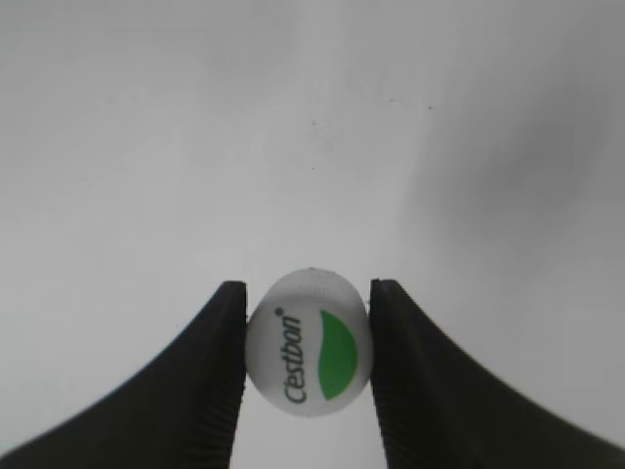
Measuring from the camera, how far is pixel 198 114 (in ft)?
0.542

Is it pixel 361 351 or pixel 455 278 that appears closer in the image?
pixel 361 351

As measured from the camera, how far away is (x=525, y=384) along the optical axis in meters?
0.185

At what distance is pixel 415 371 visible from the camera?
80mm

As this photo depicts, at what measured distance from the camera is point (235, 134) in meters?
0.166

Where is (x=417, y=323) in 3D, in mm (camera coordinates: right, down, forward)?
(20, 21, 94)

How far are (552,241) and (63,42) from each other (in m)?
0.181

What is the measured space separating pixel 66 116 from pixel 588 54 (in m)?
0.175

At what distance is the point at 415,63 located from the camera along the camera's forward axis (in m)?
0.158

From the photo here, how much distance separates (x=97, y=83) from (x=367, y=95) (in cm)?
9.2

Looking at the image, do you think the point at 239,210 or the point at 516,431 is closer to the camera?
the point at 516,431

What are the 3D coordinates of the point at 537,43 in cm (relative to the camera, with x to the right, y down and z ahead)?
(7.1, -5.6, 15.5)

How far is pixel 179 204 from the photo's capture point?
173 millimetres

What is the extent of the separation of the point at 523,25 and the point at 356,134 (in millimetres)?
62

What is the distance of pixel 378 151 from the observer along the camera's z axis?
0.543ft

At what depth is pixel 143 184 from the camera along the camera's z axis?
0.172 meters

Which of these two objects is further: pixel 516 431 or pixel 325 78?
pixel 325 78

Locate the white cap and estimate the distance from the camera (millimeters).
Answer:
(308,341), 104 millimeters
